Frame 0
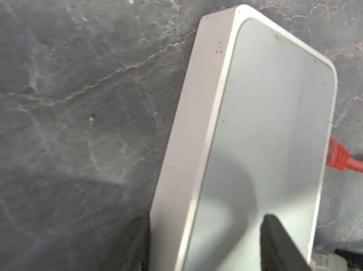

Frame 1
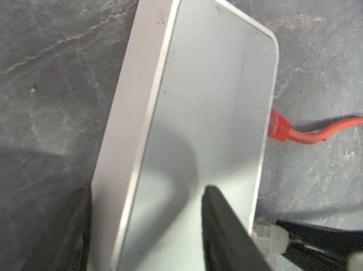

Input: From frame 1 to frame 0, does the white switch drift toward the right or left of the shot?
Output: right
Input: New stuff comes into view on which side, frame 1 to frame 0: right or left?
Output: left
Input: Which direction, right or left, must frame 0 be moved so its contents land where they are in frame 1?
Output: left
